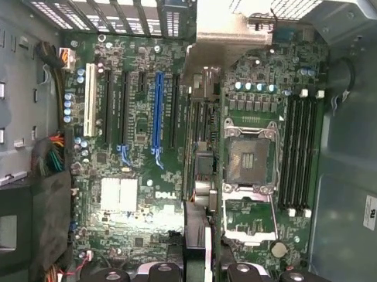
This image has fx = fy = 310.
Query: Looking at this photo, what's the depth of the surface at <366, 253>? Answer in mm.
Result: 271 mm.
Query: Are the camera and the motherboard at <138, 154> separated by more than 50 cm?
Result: No.
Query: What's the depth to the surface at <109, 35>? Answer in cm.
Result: 37.0 cm.
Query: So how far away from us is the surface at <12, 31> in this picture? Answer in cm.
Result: 26.4 cm.
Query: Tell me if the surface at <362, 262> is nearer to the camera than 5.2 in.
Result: No.
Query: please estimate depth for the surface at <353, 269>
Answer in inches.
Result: 11.4 in.
